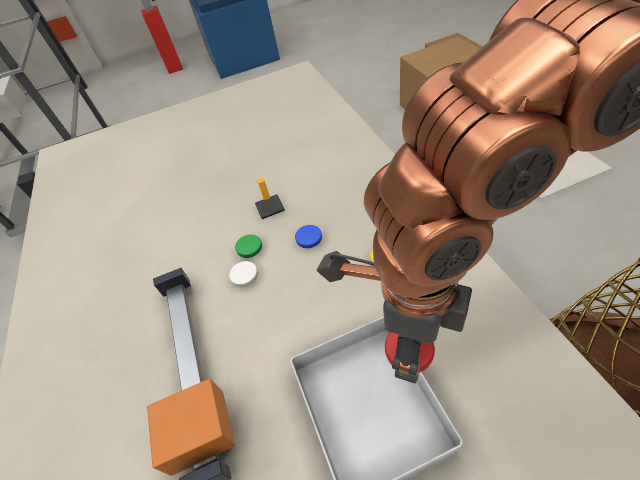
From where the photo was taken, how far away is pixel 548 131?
209 mm

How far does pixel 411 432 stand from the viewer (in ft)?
1.92

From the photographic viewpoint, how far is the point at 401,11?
3.53 meters

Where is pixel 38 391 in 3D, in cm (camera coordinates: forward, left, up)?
(72.3, 52.3, -28.1)

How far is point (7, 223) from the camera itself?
203.1cm

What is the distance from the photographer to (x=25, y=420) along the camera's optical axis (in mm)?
690

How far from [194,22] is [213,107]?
309.6 cm

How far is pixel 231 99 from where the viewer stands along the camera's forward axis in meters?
1.33

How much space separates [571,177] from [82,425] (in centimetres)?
216.7

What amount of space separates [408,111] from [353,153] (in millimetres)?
789

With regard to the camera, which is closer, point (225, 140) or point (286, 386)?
point (286, 386)

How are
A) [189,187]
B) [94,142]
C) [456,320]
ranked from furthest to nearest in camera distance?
[94,142] > [189,187] > [456,320]

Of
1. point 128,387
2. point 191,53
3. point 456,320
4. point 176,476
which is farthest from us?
point 191,53

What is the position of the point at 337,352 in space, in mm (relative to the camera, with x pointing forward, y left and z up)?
(682, -31, -197)

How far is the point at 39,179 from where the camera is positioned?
3.872ft

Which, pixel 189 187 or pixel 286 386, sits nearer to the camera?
pixel 286 386

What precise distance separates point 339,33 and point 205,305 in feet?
10.79

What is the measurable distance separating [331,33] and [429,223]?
366.5cm

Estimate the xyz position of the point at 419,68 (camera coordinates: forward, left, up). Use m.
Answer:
(2.201, -0.562, 0.969)

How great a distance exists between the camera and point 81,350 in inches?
30.19

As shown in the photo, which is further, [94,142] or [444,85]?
[94,142]

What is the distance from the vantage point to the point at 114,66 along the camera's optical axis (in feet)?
12.04

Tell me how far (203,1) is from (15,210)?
75.71 inches
